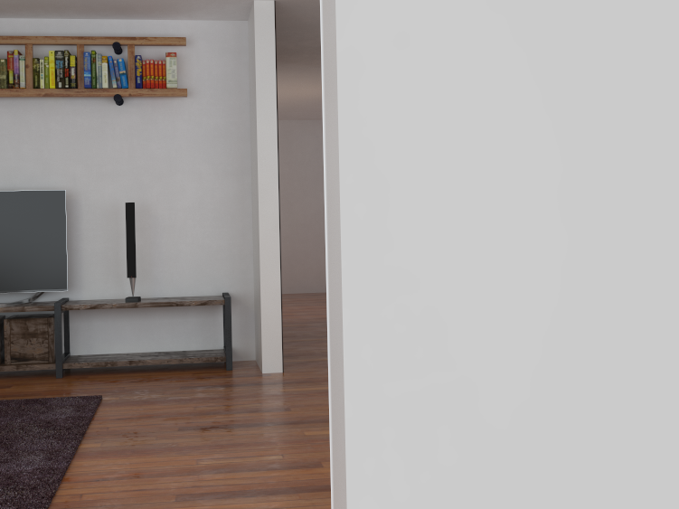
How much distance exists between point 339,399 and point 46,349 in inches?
190

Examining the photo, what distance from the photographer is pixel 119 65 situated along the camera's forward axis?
18.1ft

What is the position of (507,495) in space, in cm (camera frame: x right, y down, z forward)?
(20, 29, 99)

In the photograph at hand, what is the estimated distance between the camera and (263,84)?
17.5ft

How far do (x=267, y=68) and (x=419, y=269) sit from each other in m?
4.59

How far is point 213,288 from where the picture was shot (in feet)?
19.2

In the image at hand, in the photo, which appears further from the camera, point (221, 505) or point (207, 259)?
point (207, 259)

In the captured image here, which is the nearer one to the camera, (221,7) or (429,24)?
(429,24)

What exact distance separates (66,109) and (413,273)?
5185mm

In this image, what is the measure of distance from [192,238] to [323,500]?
10.6ft

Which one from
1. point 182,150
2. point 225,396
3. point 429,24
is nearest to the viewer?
point 429,24

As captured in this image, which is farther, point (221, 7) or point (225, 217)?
point (225, 217)

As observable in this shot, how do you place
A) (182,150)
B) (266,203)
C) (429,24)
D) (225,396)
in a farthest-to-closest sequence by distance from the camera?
(182,150) → (266,203) → (225,396) → (429,24)

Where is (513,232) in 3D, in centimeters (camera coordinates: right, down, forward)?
(21, -3, 98)

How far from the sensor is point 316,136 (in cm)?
1157

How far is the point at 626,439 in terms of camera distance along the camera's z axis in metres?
1.02

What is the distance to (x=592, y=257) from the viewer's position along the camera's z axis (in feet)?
3.28

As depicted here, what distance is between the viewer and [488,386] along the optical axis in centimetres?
98

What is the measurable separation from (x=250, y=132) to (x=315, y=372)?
1.79 metres

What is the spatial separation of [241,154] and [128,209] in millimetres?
939

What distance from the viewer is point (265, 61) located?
5327mm

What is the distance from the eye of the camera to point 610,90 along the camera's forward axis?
100 centimetres

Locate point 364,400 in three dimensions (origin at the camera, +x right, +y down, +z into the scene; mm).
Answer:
(29, 172, 952)
